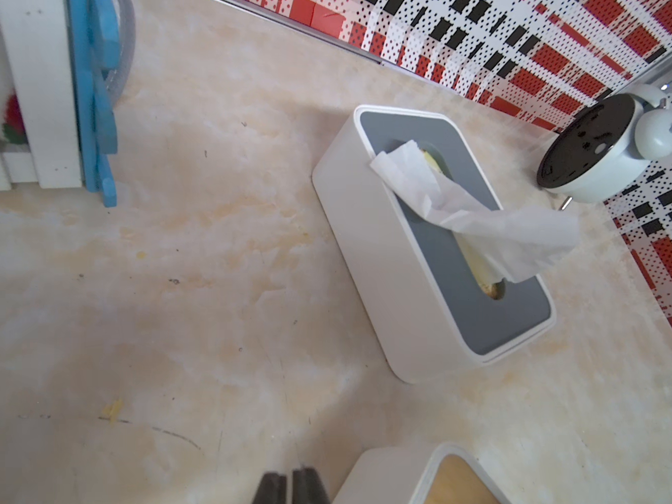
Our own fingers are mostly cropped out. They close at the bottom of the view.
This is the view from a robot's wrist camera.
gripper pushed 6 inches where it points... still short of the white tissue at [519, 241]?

No.

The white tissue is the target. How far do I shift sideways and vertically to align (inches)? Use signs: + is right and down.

(+5.0, -1.2)

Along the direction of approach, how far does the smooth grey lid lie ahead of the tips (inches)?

4.9

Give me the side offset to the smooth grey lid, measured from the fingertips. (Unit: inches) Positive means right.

+5.1

